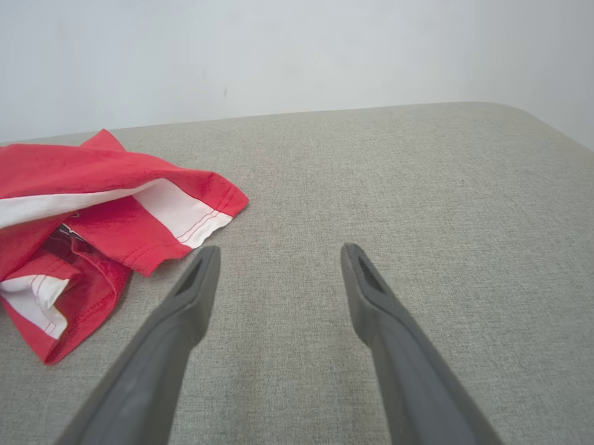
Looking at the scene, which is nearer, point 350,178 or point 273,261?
point 273,261

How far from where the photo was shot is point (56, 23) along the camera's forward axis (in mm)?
533

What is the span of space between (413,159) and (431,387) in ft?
0.913

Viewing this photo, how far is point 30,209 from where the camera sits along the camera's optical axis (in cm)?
17.4

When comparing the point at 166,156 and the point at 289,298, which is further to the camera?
the point at 166,156

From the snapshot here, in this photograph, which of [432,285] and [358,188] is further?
[358,188]

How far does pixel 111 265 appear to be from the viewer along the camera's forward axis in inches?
7.54

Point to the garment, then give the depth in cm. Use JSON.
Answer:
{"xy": [18, 216], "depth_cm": 17.2}

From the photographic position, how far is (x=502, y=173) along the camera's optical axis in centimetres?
28.2

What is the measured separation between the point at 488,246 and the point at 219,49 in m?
0.556

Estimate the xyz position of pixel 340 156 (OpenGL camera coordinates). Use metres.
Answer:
(0.044, 0.068, -0.316)

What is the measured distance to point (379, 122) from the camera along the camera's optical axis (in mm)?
397

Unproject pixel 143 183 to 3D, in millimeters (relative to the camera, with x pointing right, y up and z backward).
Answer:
(-103, 26, -205)

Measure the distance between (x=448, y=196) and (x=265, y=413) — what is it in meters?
0.214

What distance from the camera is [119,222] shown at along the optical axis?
204mm

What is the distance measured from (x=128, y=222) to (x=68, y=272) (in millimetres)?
48

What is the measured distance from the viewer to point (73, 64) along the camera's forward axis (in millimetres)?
573

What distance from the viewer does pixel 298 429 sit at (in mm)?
140
